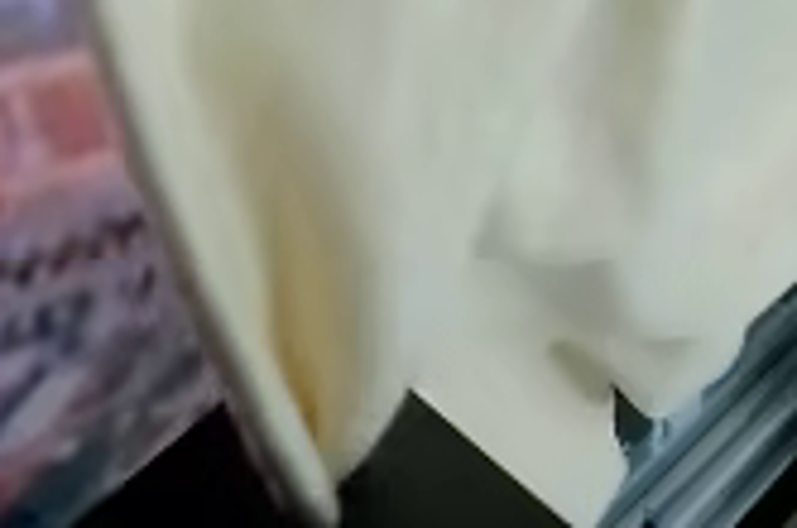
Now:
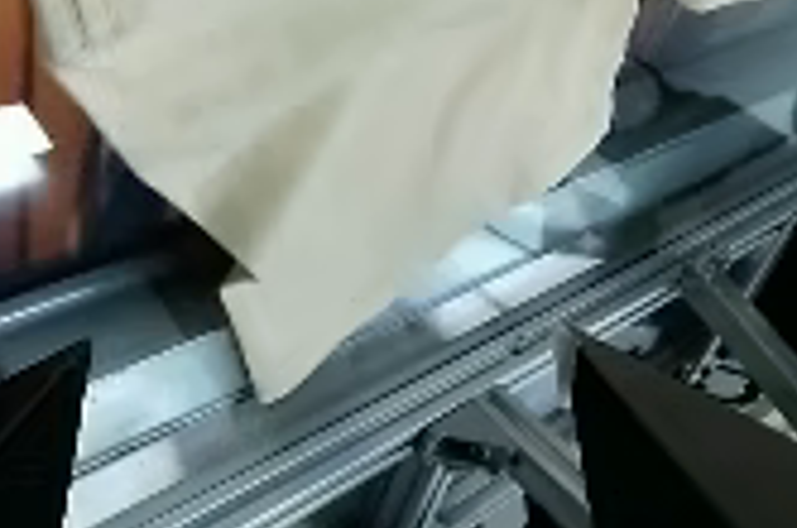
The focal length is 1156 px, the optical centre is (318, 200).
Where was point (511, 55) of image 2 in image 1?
[593, 419]
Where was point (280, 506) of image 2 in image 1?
out of view
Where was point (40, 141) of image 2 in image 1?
out of view
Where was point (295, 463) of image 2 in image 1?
out of view
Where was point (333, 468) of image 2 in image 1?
out of view
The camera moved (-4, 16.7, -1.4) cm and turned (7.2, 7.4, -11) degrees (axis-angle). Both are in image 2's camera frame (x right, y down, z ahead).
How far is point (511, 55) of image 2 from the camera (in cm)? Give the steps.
In image 1: (593, 419)
Lens distortion: small
Without the rotation = (593, 419) rotated by (-7.2, -7.4, 11) degrees = (385, 603)
Disparity in y = 603 - 55 = 548 px
Pixels from centre = 603 - 200 = 403 px
Depth = (focal length × move down - pixels from centre × move ahead) / disparity = (1156 × 16.7 - 403 × (-1.4)) / 548 = (19305.2 - (-564.2)) / 548 = 19869.4 / 548 = 36.3 cm
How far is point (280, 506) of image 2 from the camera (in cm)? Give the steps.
In image 1: out of view, so can't triangulate
Estimated depth ≈ 43.1 cm
